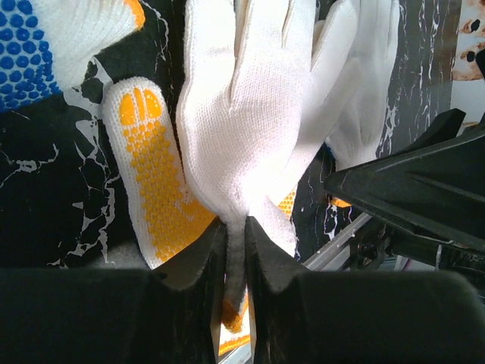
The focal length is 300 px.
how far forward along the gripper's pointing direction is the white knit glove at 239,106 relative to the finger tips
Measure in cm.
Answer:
5.2 centimeters.
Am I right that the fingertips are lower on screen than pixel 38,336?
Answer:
No.
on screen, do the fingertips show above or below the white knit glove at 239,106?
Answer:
Below.
